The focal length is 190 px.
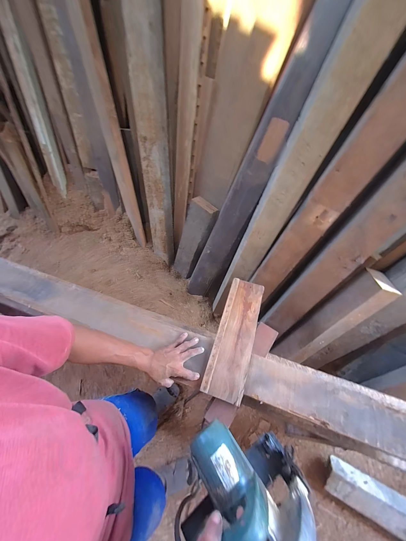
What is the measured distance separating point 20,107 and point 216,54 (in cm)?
93.8

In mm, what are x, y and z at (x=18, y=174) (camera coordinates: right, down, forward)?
(-1185, -612, 1212)

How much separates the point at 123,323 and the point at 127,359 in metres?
0.21

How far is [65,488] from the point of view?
0.24m

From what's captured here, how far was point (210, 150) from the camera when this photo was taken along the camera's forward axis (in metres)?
0.89

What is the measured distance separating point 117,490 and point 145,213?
117.6 centimetres

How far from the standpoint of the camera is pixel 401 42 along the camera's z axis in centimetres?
46.0

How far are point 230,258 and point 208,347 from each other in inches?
21.08

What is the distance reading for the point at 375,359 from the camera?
90.7 cm

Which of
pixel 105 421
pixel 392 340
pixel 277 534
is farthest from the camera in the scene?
pixel 392 340

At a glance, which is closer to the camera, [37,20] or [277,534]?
[277,534]

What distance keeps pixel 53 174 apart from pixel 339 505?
2279mm

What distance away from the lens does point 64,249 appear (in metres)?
1.46

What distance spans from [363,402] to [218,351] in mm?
402

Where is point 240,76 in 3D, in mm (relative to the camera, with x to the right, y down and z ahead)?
(143, -729, 713)

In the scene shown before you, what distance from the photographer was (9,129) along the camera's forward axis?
39.25 inches

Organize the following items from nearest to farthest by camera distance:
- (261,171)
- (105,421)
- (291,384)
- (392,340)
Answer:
1. (105,421)
2. (291,384)
3. (261,171)
4. (392,340)

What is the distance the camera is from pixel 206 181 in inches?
37.64

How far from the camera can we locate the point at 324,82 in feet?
1.76

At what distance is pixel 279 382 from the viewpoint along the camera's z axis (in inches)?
20.98

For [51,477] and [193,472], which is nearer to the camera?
[51,477]

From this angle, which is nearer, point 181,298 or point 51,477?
point 51,477

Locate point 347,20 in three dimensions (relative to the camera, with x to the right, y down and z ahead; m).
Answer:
(0.370, -0.641, 0.485)
